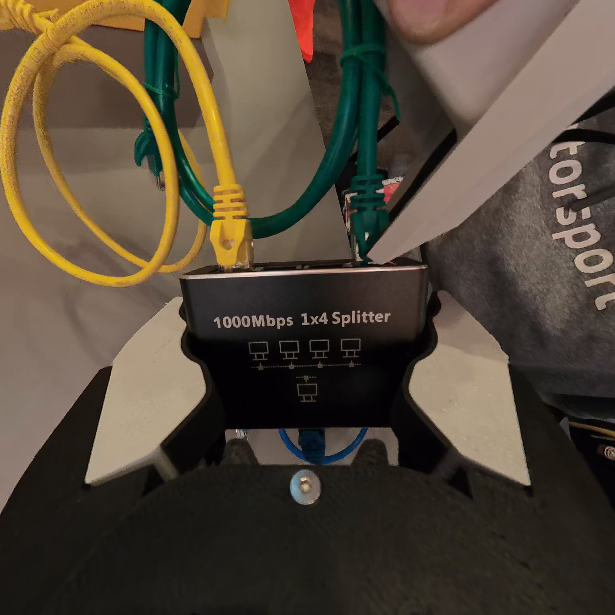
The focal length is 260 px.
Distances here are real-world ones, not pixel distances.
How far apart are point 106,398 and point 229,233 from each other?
6.0 cm

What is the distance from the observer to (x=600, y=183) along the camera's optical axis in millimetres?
215

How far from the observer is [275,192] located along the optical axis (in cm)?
28.8

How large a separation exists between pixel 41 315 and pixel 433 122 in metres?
0.272

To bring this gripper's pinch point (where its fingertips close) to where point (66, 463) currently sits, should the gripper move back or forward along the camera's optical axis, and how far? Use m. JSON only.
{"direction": "back", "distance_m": 0.087}

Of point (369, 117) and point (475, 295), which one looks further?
point (475, 295)

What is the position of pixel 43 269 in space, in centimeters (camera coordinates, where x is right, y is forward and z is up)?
(-19.9, 19.5, 2.9)

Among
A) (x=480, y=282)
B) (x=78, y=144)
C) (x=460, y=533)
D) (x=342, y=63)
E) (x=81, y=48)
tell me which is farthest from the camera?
(x=480, y=282)

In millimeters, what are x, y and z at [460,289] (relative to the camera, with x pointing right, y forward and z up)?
(179, 303, 21)

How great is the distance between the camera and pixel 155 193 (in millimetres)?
233

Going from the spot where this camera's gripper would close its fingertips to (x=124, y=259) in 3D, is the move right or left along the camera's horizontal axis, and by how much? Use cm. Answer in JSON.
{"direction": "left", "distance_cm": 15.6}

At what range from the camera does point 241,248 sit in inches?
3.52

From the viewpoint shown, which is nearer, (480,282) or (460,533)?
(460,533)

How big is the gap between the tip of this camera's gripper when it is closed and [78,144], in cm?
23.1

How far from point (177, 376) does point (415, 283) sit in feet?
0.258

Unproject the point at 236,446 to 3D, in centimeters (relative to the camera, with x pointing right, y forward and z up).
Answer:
(-1.6, 5.9, -3.1)

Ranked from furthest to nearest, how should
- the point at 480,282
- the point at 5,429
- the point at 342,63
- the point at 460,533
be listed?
the point at 480,282
the point at 5,429
the point at 342,63
the point at 460,533

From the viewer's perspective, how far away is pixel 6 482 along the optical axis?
0.590ft

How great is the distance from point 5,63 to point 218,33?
0.606 ft

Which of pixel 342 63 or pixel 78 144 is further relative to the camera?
pixel 78 144

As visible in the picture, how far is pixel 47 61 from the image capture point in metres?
0.102

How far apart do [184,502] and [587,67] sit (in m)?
0.108

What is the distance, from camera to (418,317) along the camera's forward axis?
8.7cm

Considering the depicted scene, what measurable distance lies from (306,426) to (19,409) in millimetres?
223

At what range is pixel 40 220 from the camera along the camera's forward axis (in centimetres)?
19.6

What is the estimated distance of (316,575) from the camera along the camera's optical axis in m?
0.039

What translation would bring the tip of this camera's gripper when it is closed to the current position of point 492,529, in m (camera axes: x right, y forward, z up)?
(0.031, -0.099, -0.048)
